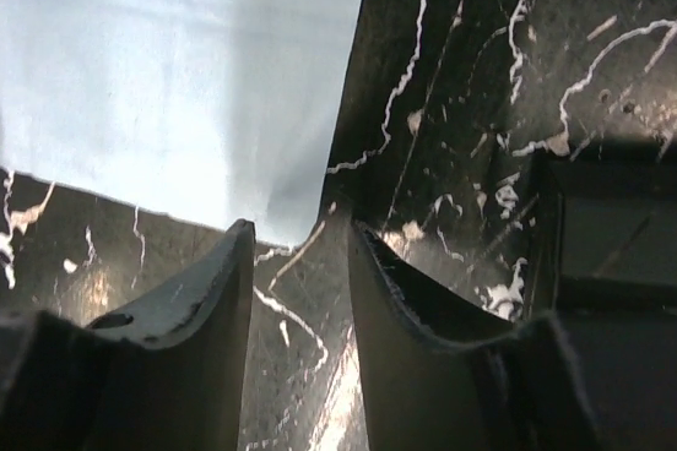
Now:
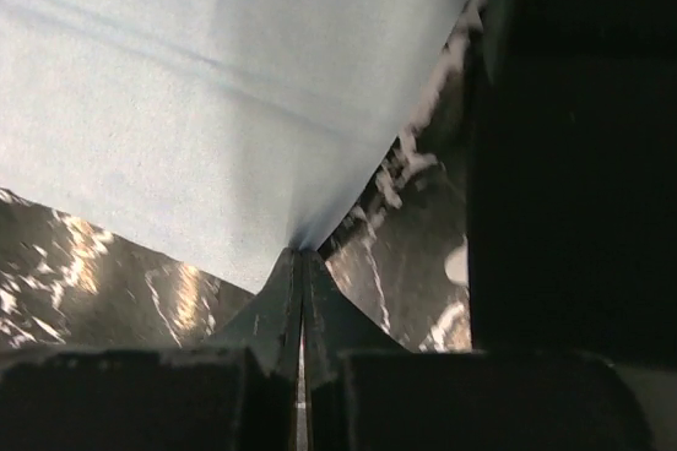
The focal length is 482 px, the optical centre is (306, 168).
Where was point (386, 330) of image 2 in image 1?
on the gripper
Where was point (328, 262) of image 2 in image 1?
on the gripper
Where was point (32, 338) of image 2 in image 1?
on the gripper
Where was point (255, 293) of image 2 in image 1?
on the gripper
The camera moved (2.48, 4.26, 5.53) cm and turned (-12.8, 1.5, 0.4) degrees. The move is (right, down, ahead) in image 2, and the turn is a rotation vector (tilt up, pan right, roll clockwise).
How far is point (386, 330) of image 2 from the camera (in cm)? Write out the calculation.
In image 1: it moves with the camera, so can't triangulate
Estimated depth ≈ 3.4 cm
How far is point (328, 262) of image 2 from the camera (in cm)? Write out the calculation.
In image 1: it moves with the camera, so can't triangulate
Estimated depth ≈ 10.8 cm
